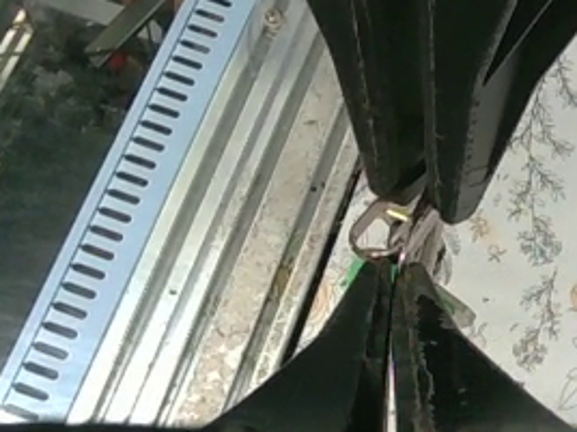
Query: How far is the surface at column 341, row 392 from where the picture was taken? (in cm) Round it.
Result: ~9 cm.
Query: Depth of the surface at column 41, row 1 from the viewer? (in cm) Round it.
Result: ~51 cm.
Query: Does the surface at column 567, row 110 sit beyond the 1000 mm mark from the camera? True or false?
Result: False.
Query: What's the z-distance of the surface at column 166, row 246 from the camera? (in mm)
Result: ~464 mm.
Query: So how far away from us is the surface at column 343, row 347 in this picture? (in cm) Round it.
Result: ~10 cm.
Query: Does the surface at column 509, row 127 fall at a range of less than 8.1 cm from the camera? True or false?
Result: False.
